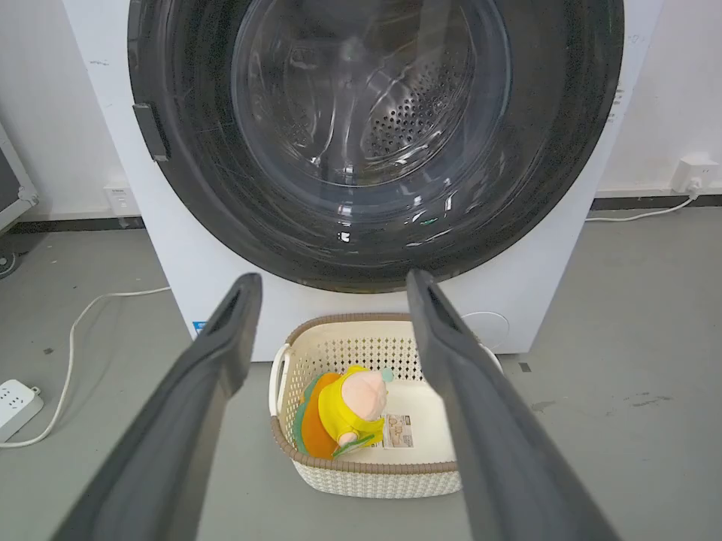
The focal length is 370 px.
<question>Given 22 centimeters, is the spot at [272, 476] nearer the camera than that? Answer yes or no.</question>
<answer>No.</answer>
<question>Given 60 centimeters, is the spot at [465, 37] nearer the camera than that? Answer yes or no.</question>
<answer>Yes.</answer>
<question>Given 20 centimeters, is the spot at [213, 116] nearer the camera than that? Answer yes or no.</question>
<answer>No.</answer>
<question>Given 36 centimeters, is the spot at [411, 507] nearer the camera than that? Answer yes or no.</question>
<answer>No.</answer>
